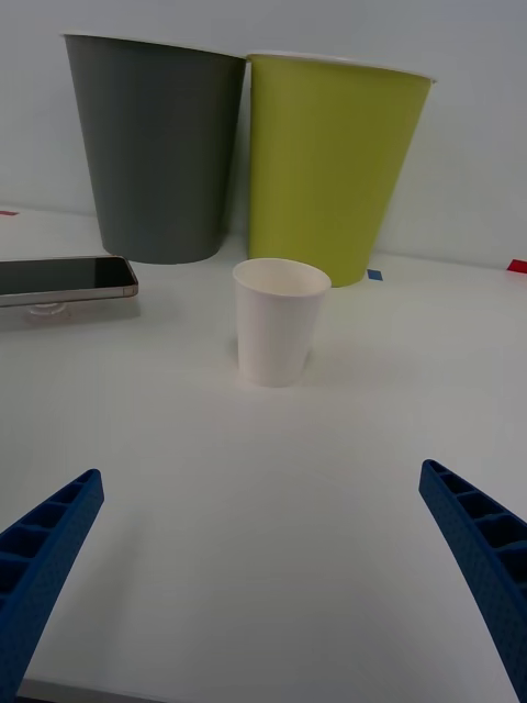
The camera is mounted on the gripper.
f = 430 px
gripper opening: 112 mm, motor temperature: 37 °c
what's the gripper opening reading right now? the gripper opening reads 112 mm.
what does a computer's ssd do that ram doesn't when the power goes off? it keeps its data
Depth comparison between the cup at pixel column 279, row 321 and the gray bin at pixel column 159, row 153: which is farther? the gray bin
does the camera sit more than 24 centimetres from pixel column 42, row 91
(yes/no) yes
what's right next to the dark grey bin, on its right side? a yellow-green bin
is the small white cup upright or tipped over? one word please upright
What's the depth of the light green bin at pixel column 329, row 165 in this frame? approx. 44.1 centimetres
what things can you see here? a dark grey bin, a yellow-green bin, a small white cup, a phone and two blue gripper fingers on a white surface.
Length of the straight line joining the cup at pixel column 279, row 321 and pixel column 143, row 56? approx. 30.6 centimetres
